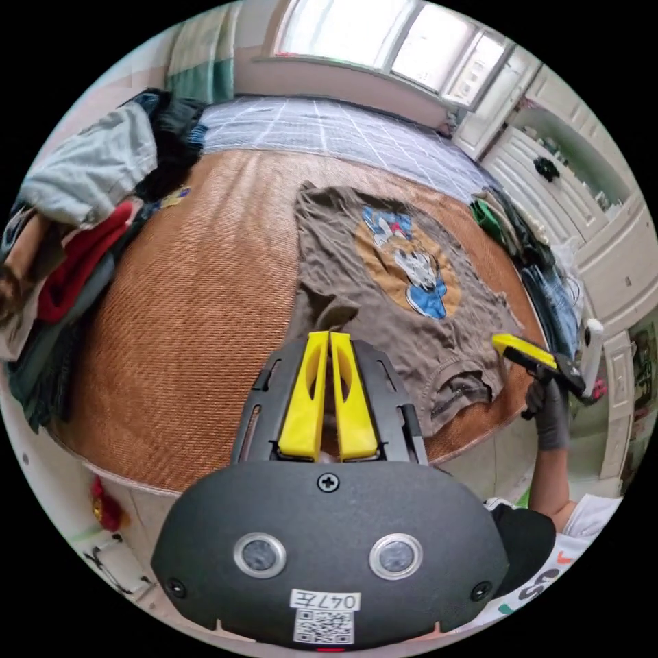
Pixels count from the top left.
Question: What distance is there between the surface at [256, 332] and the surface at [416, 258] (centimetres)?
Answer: 92.9 centimetres

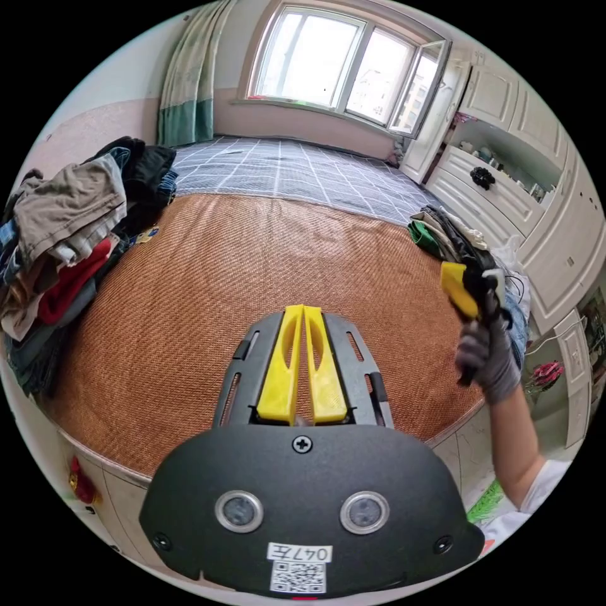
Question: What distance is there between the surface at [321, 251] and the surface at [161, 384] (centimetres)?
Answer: 125.7 centimetres

